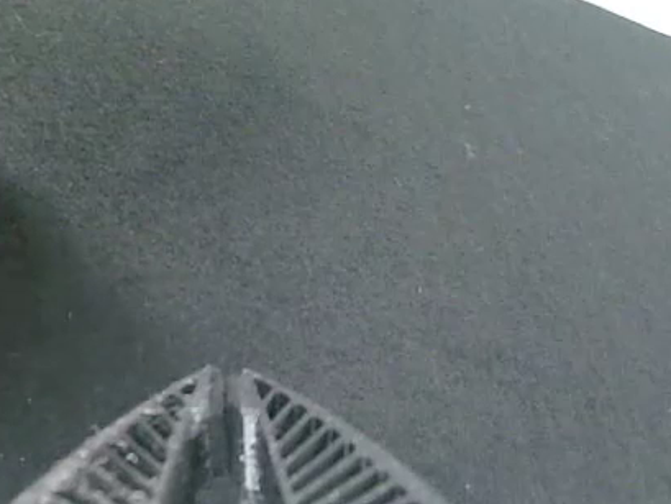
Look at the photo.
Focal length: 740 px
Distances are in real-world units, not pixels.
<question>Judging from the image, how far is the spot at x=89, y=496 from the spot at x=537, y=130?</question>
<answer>26.2 centimetres</answer>
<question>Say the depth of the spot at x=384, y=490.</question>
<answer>9.8 centimetres</answer>
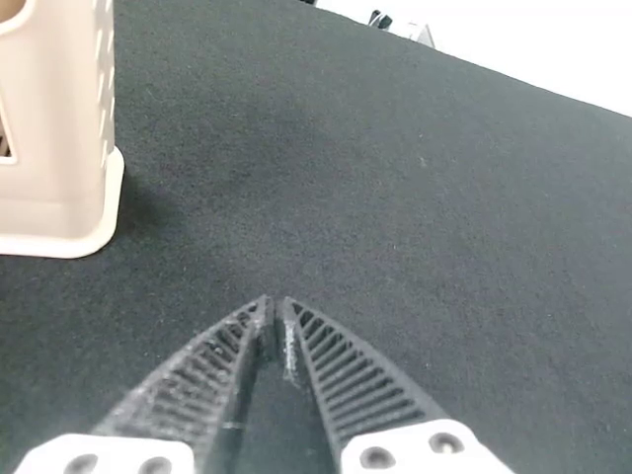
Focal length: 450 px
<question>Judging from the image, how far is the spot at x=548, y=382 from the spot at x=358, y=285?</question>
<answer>10.4 centimetres</answer>
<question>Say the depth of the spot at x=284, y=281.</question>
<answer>20.9 centimetres</answer>
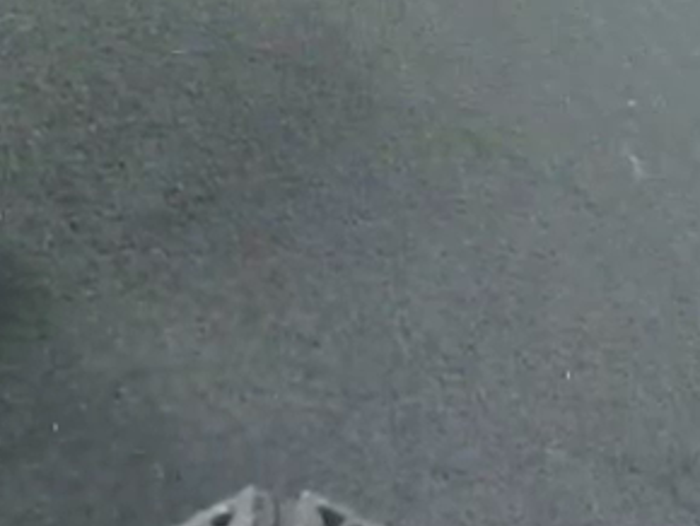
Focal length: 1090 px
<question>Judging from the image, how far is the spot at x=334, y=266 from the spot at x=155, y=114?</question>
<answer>5.4 centimetres</answer>
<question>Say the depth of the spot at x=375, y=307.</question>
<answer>23.5 centimetres</answer>
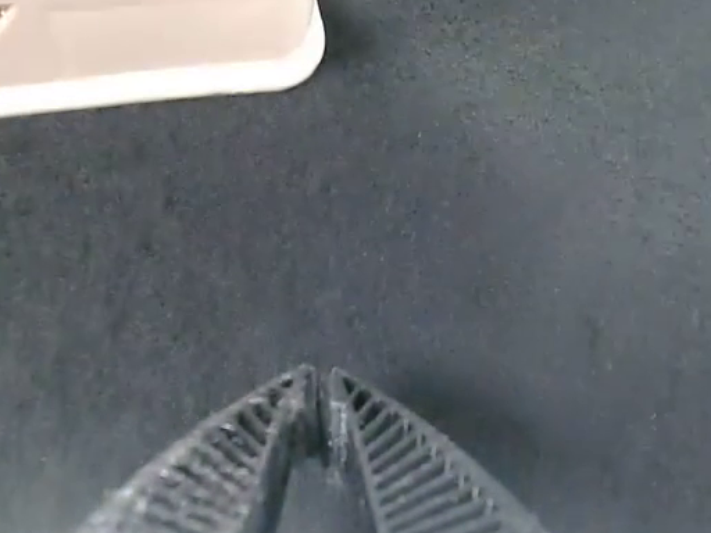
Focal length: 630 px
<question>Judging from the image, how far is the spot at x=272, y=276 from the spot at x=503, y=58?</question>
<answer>9.8 centimetres</answer>
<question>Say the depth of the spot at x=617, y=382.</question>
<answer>16.2 centimetres</answer>
